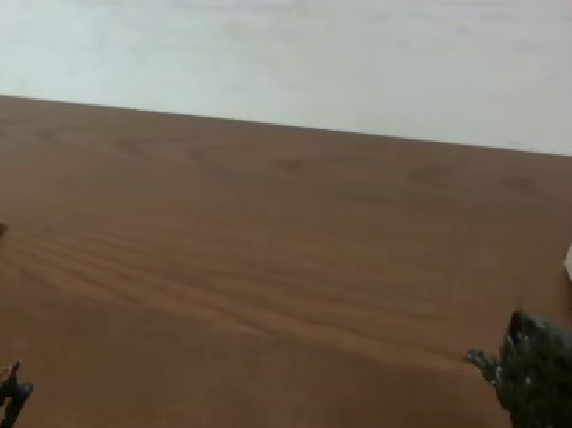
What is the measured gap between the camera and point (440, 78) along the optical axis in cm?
56.3

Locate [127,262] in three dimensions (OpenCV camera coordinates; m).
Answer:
(-0.125, 0.038, 0.388)

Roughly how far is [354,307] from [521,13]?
1.177ft

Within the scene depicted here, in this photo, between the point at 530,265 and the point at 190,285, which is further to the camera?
the point at 530,265

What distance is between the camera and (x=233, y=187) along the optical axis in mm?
491

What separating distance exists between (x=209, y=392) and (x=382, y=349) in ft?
0.366

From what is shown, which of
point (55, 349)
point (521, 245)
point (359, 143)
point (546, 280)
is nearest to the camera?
point (55, 349)

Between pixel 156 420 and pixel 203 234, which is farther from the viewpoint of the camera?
pixel 203 234

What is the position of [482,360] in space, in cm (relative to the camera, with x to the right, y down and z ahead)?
(11.7, 8.8, 32.4)

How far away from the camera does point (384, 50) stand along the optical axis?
55.9 centimetres

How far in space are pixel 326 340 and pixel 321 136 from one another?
12.65 inches

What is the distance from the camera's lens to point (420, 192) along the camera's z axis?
49.9 centimetres

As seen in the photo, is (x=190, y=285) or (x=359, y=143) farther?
(x=359, y=143)

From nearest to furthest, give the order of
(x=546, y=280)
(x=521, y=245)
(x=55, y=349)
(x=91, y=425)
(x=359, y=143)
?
(x=91, y=425) < (x=55, y=349) < (x=546, y=280) < (x=521, y=245) < (x=359, y=143)

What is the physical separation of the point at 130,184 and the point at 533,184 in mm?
396

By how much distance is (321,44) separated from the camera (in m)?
0.567

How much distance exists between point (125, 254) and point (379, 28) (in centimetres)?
35.9

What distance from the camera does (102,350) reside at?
1.028 feet

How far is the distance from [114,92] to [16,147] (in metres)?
0.157

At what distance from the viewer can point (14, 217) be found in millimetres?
433

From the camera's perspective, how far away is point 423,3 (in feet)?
1.730

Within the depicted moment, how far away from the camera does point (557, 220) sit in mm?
465

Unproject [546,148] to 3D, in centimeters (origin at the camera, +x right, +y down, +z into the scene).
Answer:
(28.2, -7.2, 58.1)
